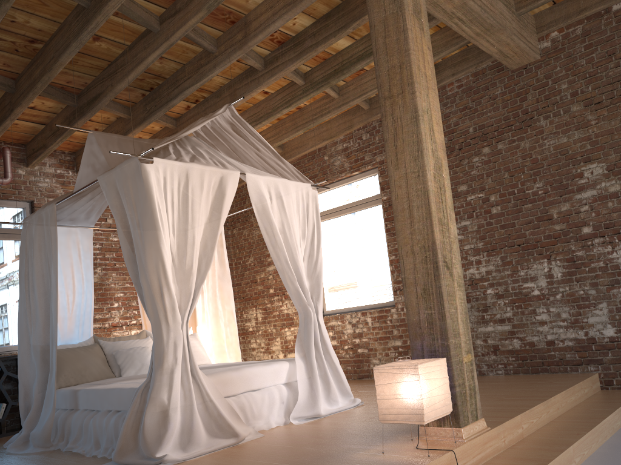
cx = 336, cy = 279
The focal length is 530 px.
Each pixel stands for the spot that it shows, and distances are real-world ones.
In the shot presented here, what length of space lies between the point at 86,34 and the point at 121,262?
360 cm

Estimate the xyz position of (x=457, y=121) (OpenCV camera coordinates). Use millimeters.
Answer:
(1347, -1773, 6019)

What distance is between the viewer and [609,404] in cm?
438

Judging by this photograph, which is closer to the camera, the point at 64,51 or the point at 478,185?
the point at 64,51

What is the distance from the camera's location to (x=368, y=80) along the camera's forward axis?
6026 millimetres

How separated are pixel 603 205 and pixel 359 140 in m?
3.13

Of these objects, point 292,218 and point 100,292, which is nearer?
point 292,218

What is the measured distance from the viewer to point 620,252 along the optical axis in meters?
4.96

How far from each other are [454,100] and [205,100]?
281cm

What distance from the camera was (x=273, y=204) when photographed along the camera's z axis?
465 centimetres

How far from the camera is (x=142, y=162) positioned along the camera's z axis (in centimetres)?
404

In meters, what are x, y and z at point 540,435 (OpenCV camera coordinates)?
(1.40, 1.08, 3.67)

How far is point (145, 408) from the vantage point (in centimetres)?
364

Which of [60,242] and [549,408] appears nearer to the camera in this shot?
[549,408]

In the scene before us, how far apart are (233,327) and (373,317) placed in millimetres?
1825

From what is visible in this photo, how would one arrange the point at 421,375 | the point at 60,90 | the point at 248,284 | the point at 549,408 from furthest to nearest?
the point at 248,284
the point at 60,90
the point at 549,408
the point at 421,375

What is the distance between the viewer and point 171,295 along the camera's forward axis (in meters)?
3.71

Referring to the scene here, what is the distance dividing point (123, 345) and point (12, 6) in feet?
10.3

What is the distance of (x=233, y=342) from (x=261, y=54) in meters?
3.07

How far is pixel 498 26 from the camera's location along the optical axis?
458cm

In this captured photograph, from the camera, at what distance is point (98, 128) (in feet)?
20.9

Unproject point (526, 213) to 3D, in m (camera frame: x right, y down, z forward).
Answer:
(1.95, -0.68, 5.53)

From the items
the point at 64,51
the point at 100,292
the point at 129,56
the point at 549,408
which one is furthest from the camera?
the point at 100,292
